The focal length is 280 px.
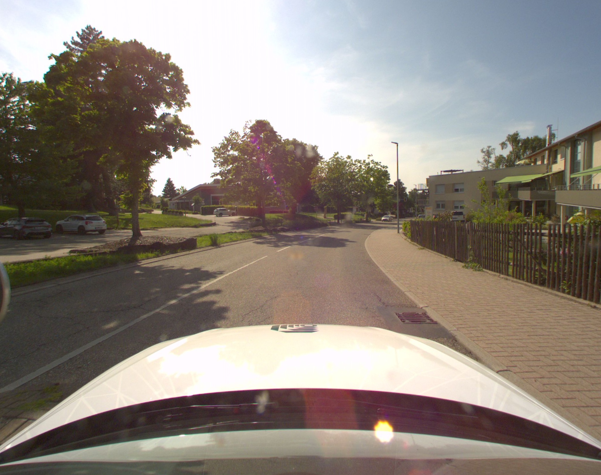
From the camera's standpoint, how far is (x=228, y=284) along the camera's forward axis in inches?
271

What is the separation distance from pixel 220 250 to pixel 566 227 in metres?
12.3

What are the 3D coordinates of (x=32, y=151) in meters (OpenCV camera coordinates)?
(-21.46, -6.74, 21.27)

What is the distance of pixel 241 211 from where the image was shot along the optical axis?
56.1 m

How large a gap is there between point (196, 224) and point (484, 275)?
30453mm

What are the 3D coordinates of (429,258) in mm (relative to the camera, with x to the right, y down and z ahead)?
(4505, 692, 10184)

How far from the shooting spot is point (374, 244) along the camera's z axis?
1608 cm

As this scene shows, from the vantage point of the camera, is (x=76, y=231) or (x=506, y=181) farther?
(x=506, y=181)

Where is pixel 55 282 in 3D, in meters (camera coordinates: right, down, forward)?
(-6.02, 1.07, 6.75)

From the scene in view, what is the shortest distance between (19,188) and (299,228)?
2674 cm

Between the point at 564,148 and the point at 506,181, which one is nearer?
the point at 564,148

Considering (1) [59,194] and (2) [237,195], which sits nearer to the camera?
(1) [59,194]

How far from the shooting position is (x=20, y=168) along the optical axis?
22.5m

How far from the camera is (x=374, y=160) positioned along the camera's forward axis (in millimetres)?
59591

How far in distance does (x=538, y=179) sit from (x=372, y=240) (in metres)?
33.9

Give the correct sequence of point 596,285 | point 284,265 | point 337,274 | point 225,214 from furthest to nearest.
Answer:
point 225,214, point 284,265, point 337,274, point 596,285

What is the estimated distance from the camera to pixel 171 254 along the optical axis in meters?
11.6

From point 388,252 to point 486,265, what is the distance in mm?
4702

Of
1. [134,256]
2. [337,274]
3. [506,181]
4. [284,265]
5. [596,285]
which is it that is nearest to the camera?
[596,285]

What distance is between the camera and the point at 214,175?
140 feet

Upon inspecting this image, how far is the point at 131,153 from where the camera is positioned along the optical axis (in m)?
10.6

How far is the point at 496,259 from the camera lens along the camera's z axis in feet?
23.4

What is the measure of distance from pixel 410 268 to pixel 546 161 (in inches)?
1660
